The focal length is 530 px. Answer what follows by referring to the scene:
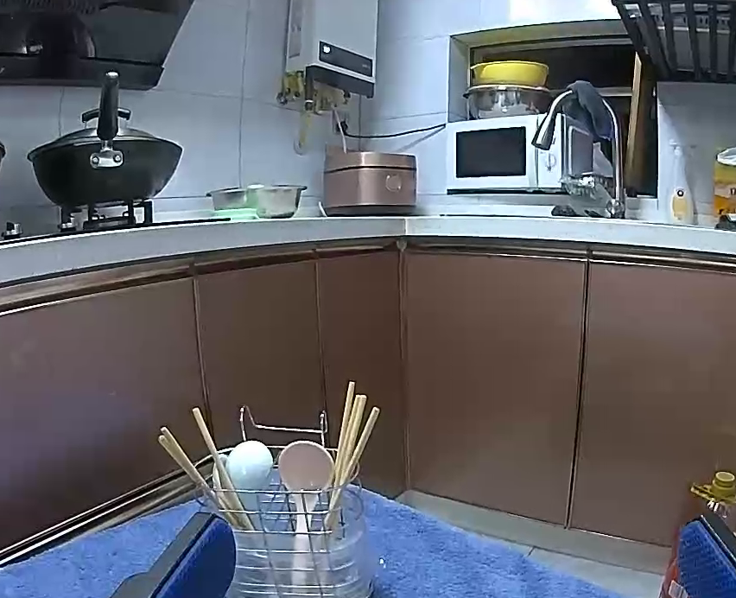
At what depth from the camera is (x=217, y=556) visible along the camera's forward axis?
0.10 m

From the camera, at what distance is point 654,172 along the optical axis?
4.628ft

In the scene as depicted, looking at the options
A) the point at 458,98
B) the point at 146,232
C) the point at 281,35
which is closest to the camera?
the point at 146,232

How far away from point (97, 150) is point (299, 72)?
96.4cm

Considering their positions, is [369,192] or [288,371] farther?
[369,192]

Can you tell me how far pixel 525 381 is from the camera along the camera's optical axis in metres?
1.15

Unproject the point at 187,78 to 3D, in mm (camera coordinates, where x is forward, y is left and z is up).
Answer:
(1386, 536, 642)

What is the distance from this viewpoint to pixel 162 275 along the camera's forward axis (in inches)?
30.23

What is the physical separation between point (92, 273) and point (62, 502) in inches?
12.48

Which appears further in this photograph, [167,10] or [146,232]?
[167,10]

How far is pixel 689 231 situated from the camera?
0.89 metres

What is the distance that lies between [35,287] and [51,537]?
13.19 inches

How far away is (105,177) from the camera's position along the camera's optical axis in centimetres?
87.5

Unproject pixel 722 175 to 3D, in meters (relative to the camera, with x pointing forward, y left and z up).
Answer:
(1.213, -0.961, 0.379)

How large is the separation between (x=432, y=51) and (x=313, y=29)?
1.534 feet

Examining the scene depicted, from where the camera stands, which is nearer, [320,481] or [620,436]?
[320,481]

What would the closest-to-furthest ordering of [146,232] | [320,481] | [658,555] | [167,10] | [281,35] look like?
[320,481] < [146,232] < [658,555] < [167,10] < [281,35]

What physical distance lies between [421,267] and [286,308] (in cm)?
40.9

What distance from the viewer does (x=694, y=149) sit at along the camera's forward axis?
4.259 ft

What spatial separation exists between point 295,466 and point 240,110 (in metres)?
1.38

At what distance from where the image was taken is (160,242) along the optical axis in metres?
0.75

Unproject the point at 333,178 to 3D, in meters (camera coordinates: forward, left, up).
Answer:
(1.737, 0.123, 0.400)

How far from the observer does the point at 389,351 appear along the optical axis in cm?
128.4
